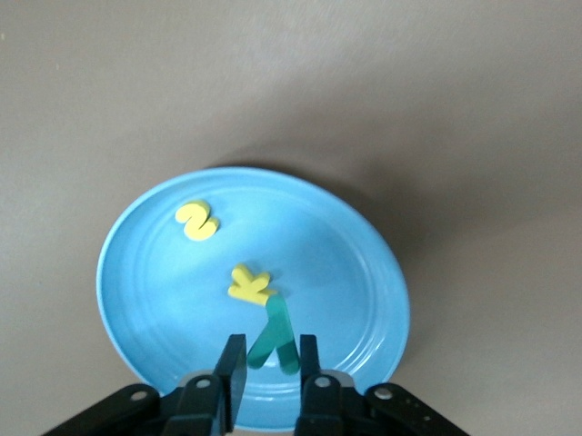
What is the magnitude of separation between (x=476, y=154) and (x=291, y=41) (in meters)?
0.118

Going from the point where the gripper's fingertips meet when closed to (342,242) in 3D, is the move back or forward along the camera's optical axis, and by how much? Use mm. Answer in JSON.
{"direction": "forward", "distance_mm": 45}

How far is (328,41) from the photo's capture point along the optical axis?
18.1 cm

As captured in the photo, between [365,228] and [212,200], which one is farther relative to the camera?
[212,200]

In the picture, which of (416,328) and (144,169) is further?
(416,328)

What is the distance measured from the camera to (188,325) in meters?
0.249

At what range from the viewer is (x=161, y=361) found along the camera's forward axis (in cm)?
25.1

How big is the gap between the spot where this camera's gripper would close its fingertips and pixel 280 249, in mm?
72

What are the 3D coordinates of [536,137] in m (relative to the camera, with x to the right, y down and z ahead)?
(0.131, -0.046, 0.188)

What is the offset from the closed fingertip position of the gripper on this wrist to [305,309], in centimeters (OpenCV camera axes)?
(1.8, -0.4, 7.1)

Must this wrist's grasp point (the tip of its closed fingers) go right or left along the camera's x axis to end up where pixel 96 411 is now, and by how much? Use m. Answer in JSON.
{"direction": "left", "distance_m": 0.047}

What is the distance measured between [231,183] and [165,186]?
0.036 metres

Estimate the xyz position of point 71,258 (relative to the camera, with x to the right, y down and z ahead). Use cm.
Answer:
(-15.7, 2.6, 24.6)

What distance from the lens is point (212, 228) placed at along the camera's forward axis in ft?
0.711

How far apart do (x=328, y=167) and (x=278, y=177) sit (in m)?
0.037

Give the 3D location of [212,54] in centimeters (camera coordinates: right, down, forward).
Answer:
(-4.4, -9.0, 18.8)

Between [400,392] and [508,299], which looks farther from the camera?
[508,299]

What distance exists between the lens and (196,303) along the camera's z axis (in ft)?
0.794

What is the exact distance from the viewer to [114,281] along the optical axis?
8.91 inches

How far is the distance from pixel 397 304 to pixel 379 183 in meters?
0.072

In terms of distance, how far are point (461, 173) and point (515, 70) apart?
5.7 centimetres

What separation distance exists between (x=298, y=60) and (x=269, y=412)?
0.782 ft

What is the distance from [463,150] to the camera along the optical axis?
194 millimetres

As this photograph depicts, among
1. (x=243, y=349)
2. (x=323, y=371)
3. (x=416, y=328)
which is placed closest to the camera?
(x=323, y=371)

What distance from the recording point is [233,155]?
0.208 meters

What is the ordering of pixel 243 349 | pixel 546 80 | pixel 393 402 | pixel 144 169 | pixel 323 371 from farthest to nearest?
1. pixel 144 169
2. pixel 546 80
3. pixel 243 349
4. pixel 323 371
5. pixel 393 402

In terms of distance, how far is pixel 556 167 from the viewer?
19.3cm
